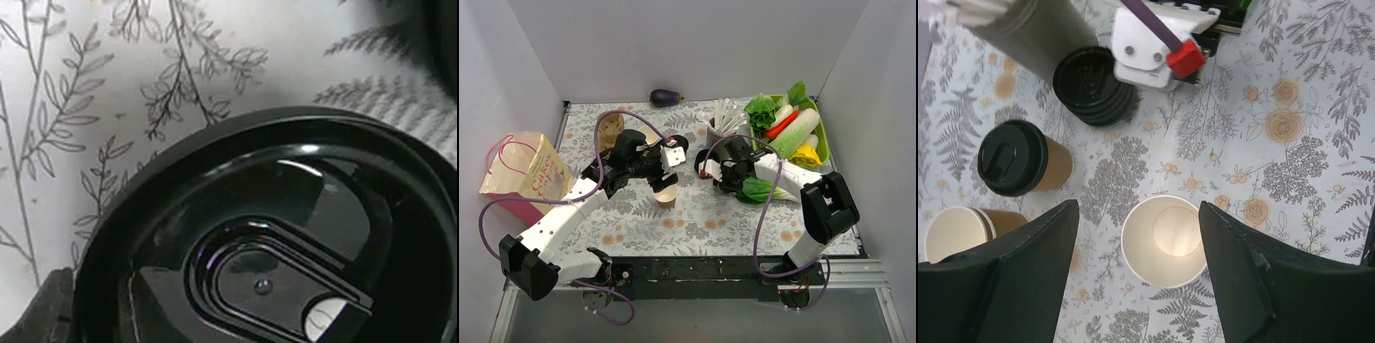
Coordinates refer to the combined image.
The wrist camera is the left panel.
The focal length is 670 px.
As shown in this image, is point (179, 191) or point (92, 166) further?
point (92, 166)

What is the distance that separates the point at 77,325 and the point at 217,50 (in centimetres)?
7.5

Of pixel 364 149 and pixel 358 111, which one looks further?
pixel 358 111

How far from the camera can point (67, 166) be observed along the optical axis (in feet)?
0.556

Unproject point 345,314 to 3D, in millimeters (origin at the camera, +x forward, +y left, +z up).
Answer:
(180, -29, -37)

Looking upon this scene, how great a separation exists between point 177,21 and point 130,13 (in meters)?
0.012

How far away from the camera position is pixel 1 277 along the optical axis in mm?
175

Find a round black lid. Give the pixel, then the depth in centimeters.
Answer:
(292,277), 16.9 centimeters

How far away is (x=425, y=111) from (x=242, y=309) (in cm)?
7.2

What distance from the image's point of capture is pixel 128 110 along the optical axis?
0.553 ft

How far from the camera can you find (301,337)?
173 millimetres

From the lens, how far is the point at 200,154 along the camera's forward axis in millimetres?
141

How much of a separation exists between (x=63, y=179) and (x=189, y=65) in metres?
0.043

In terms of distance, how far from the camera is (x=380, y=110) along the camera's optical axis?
0.185 m

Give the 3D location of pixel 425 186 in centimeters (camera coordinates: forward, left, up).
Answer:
(16.2, -4.4, -0.4)

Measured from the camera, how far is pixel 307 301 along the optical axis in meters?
0.173

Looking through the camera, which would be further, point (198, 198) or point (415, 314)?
point (415, 314)

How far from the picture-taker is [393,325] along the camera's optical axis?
0.180 meters
